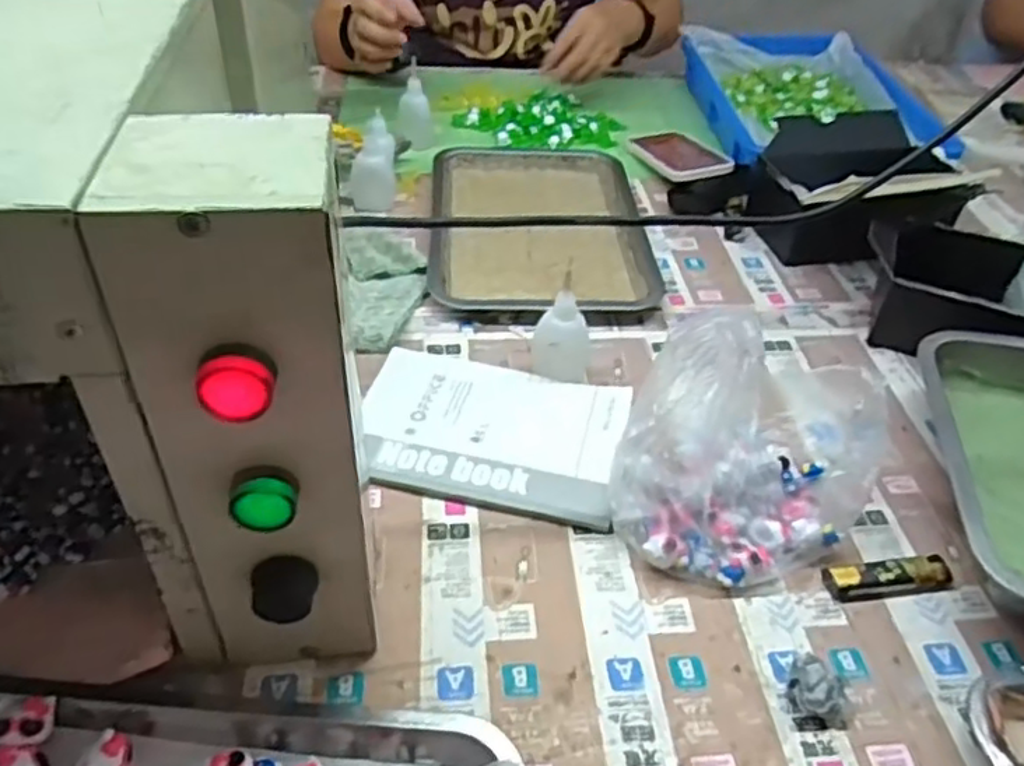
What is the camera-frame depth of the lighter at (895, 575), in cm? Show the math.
Opposite edges: (824, 586), (950, 571)
Actual size parallel to the image plane ~ 8.1 cm
Apparent size = sqrt((950 - 824)**2 + (586 - 571)**2) = 127 px
Focal length ~ 790 px
Distance = focal length * actual size / apparent size = 790 * 8.1 / 127 = 50.4 cm
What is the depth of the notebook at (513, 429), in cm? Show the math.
Opposite edges: (360, 410), (615, 454)
Actual size parallel to the image plane ~ 19.4 cm
Apparent size = sqrt((615 - 360)**2 + (454 - 410)**2) = 259 px
Distance = focal length * actual size / apparent size = 790 * 19.4 / 259 = 59.2 cm
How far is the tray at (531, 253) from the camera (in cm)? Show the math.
Opposite edges: (427, 269), (660, 270)
Actual size parallel to the image plane ~ 24.4 cm
Apparent size = sqrt((660 - 427)**2 + (270 - 269)**2) = 233 px
Distance = focal length * actual size / apparent size = 790 * 24.4 / 233 = 82.7 cm
